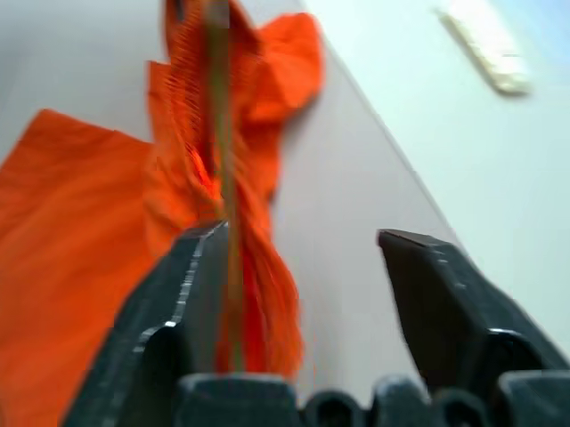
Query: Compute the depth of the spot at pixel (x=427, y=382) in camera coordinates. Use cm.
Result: 7.4 centimeters
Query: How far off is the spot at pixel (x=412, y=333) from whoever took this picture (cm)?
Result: 8.1 centimeters
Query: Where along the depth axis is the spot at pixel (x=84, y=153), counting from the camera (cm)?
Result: 25.2 centimeters
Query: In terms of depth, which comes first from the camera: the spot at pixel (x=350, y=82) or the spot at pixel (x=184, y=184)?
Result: the spot at pixel (x=184, y=184)
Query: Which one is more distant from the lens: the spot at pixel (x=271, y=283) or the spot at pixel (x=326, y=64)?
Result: the spot at pixel (x=326, y=64)
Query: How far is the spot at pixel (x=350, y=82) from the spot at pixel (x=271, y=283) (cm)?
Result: 25.6 centimeters
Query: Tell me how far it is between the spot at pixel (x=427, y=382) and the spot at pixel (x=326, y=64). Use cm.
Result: 33.6 centimeters
